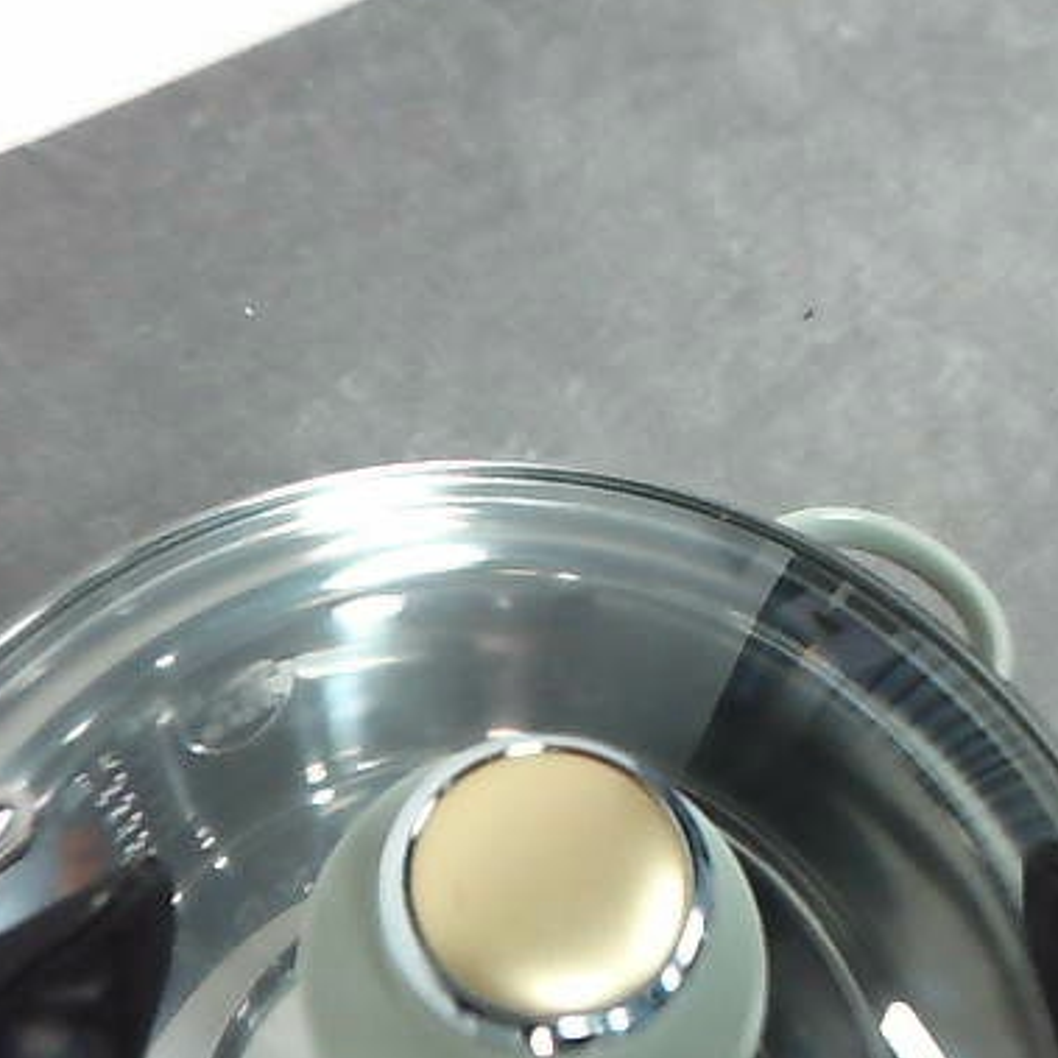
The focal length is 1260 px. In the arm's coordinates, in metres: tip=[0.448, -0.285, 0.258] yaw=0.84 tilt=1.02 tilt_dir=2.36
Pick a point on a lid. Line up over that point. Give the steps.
Lid: pixel (495, 886)
Where the gripper would land: (577, 1034)
Gap right in the image ≈ -0.012 m
Gap up in the image ≈ 0.019 m
Image right, in the arm's axes = (cos(yaw), sin(yaw)) = (cos(0.84), sin(0.84)) = (0.667, 0.745)
Image up, in the arm's axes = (-sin(yaw), cos(yaw)) = (-0.745, 0.667)
Move = gap right × image right + gap up × image up = -0.012 × (0.667, 0.745) + 0.019 × (-0.745, 0.667) = (-0.022, 0.004) m
New position = tip + move = (0.448, -0.285) + (-0.022, 0.004) = (0.426, -0.281) m
Length of the move = √((-0.022)² + 0.004²) = 0.022 m
Lined up already (within 0.02 m)? 0.022 ≥ 0.02, so no
